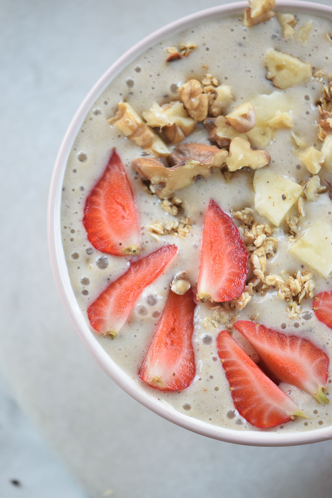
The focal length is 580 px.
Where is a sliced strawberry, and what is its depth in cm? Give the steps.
Position in the image: (112, 212)
Opposite edges: (112, 151), (115, 255)
Size in the image = sqrt((115 - 112)^2 + (255 - 151)^2) = 104 px
Actual size: about 3.4 cm
Depth = focal length * actual size / size in the image = 580 * 3.4 / 104 = 19.0 cm
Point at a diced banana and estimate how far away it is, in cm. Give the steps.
Position in the image: (275, 195)
Opposite edges: (265, 169), (283, 219)
Size in the image = sqrt((283 - 265)^2 + (219 - 169)^2) = 53 px
Actual size: about 1.8 cm
Depth = focal length * actual size / size in the image = 580 * 1.8 / 53 = 19.7 cm
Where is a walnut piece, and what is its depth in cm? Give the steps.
Position in the image: (174, 173)
Opposite edges: (141, 177), (224, 161)
Size in the image = sqrt((224 - 141)^2 + (177 - 161)^2) = 85 px
Actual size: about 2.8 cm
Depth = focal length * actual size / size in the image = 580 * 2.8 / 85 = 19.1 cm
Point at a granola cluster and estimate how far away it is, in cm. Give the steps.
Position in the image: (170, 228)
Opposite edges: (149, 230), (191, 225)
Size in the image = sqrt((191 - 149)^2 + (230 - 225)^2) = 42 px
Actual size: about 1.4 cm
Depth = focal length * actual size / size in the image = 580 * 1.4 / 42 = 19.3 cm
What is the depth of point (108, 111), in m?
0.193
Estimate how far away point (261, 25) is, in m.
0.194
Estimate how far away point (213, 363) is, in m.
0.191
